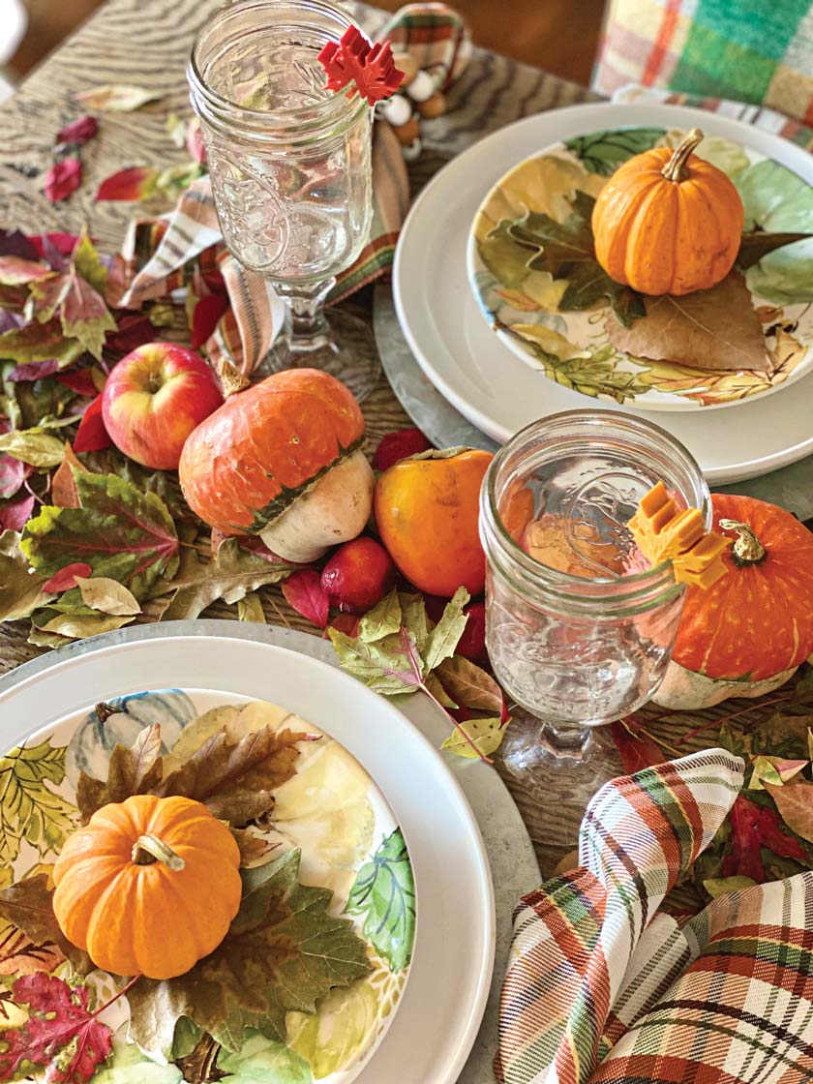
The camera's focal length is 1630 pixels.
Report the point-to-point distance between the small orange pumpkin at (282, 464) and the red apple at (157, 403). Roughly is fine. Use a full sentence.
The distance from the small orange pumpkin at (282, 464) to the red apple at (157, 403) is 10 cm.
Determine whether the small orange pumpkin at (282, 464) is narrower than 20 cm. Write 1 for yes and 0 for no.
1
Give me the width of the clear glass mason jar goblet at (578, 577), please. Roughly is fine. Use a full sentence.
The clear glass mason jar goblet at (578, 577) measures 9 cm across.
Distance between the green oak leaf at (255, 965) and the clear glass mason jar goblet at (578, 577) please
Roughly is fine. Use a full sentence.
From the green oak leaf at (255, 965) to the clear glass mason jar goblet at (578, 577) it is 21 cm.
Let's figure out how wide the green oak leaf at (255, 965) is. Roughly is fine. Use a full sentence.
A grasp on the green oak leaf at (255, 965) requires a jaw opening of about 10 cm.
